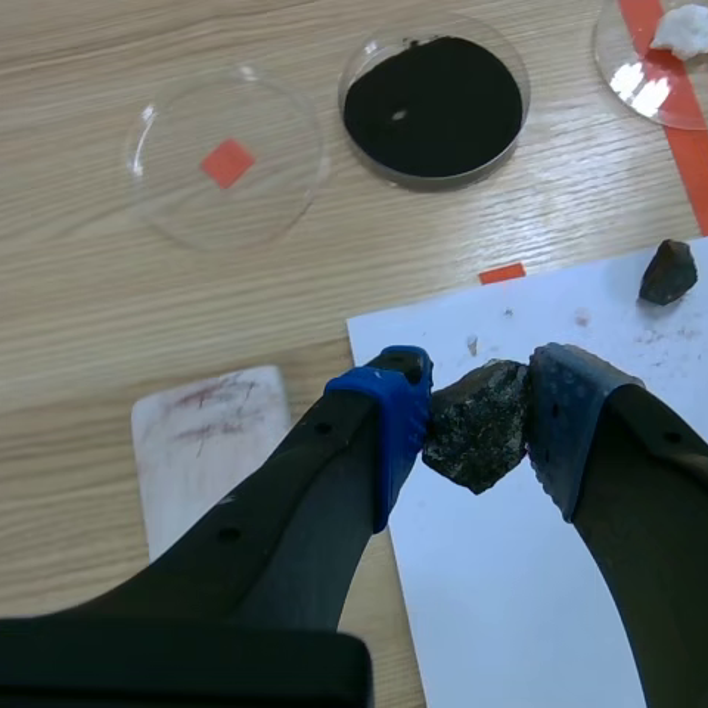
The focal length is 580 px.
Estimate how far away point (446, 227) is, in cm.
26.8
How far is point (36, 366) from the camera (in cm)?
25.8
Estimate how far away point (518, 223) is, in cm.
26.8
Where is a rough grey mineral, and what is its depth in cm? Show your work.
Position in the image: (475, 441)
Edge pixels: (473, 491), (477, 369)
Apparent size = √((477 − 473)² + (491 − 369)²) = 122 px
Real size ≈ 3.0 cm
Depth = focal length × real size / apparent size = 580 × 3.0 / 122 = 14.3 cm
